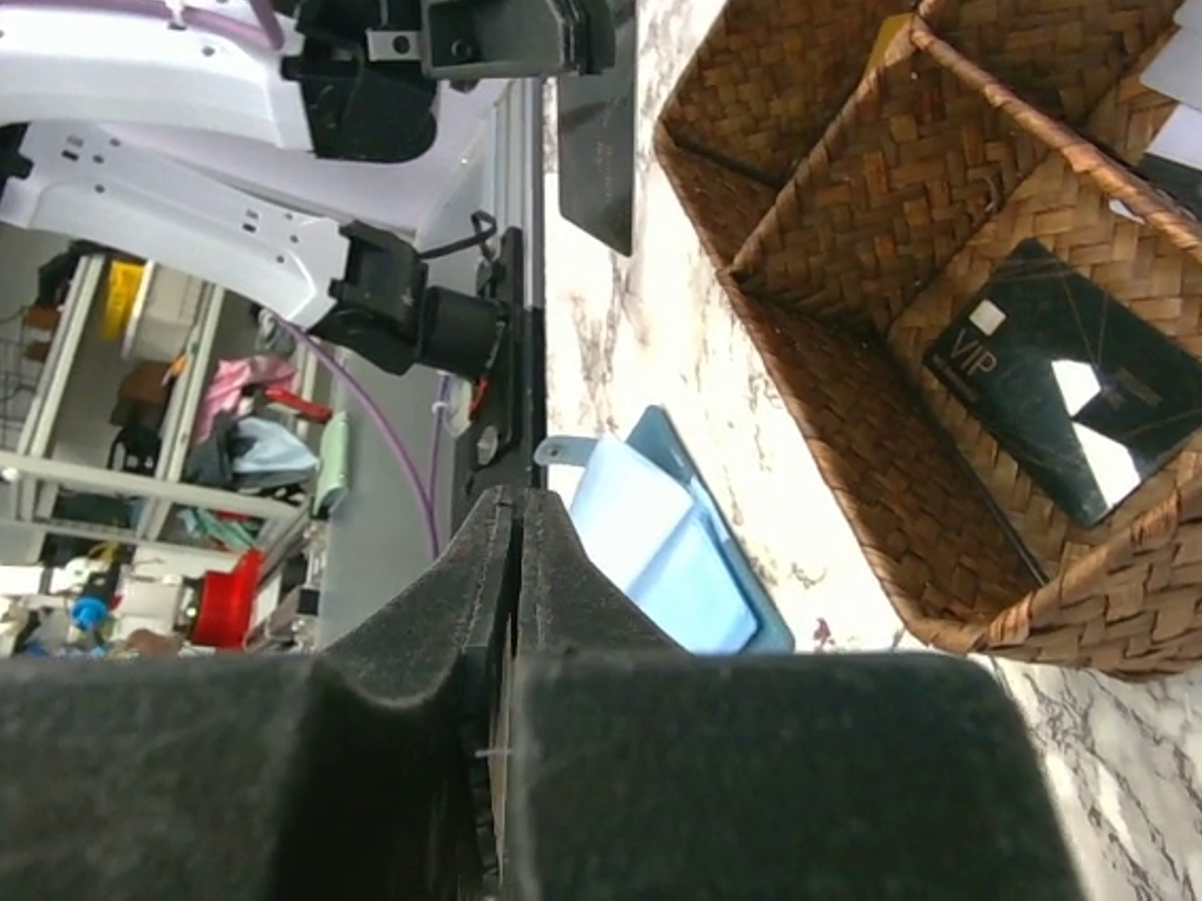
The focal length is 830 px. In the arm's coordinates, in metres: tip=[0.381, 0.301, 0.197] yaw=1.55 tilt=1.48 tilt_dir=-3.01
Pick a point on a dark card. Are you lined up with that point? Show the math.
Dark card: at (1090, 397)
Spot straight below the gripper: (909, 593)
Error right in the image ≈ 0.025 m
Error up in the image ≈ 0.063 m
Image right, in the arm's axes = (cos(yaw), sin(yaw)) = (cos(1.55), sin(1.55)) = (0.021, 1.000)
Image up, in the arm's axes = (-sin(yaw), cos(yaw)) = (-1.000, 0.021)
Move = error right × image right + error up × image up = 0.025 × (0.021, 1.000) + 0.063 × (-1.000, 0.021) = (-0.062, 0.026) m
Target = tip + move = (0.381, 0.301) + (-0.062, 0.026) = (0.319, 0.327) m
Length of the move = √((-0.062)² + 0.026²) = 0.067 m
Lined up (within 0.02 m)? 0.067 ≥ 0.02, so no
